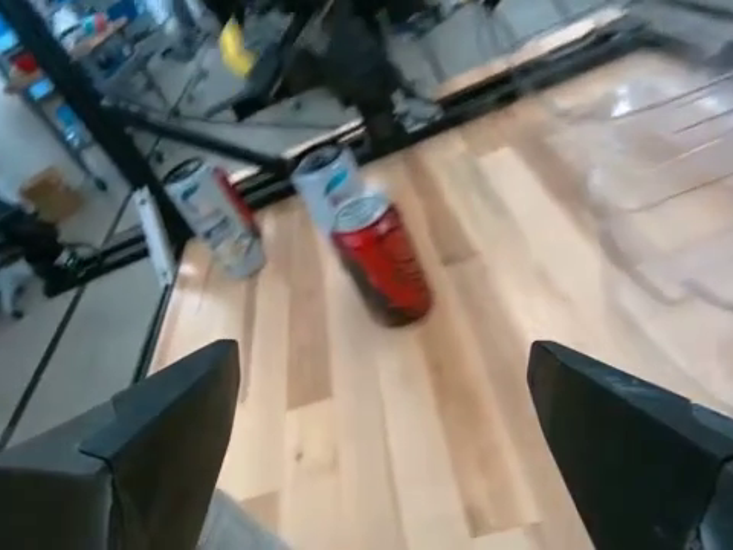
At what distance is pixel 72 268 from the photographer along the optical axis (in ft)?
2.673

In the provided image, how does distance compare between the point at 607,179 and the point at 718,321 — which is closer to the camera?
the point at 718,321

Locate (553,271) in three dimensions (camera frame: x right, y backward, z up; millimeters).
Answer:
(168, -458, 3)

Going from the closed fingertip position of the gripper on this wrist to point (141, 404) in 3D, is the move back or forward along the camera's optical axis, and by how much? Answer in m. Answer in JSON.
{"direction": "back", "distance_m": 0.038}

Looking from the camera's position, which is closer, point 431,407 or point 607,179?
point 431,407

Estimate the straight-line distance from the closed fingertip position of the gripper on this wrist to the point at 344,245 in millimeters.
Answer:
311

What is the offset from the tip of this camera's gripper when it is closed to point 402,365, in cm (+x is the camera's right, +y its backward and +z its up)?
(2.7, -33.3, -6.1)

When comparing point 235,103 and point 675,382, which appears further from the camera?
point 235,103

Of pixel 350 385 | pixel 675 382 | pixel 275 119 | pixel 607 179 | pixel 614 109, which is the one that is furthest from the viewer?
pixel 275 119

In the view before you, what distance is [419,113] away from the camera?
0.755 metres

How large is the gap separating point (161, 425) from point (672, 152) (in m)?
0.583

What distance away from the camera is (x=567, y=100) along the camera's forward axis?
0.672 metres

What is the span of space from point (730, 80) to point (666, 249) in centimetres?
27.9

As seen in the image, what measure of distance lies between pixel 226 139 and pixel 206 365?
699 mm

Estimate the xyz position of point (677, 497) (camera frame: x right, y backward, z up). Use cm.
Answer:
(4.2, -6.8, -3.0)

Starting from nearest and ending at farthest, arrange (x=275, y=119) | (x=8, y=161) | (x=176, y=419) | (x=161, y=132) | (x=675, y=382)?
(x=176, y=419) < (x=675, y=382) < (x=161, y=132) < (x=275, y=119) < (x=8, y=161)

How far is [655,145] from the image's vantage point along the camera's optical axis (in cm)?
53.5

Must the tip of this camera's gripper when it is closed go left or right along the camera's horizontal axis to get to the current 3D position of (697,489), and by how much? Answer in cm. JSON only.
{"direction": "right", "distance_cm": 3.7}

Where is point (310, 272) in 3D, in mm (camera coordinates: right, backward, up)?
(-68, -601, 3)

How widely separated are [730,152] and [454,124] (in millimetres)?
346

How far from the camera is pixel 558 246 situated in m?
0.480

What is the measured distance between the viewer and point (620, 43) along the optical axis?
2.292 feet

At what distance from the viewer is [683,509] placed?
67mm

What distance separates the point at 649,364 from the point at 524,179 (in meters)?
0.277

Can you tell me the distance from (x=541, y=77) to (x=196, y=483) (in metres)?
0.764

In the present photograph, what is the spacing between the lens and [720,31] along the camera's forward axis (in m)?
0.592

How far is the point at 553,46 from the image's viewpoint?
754 mm
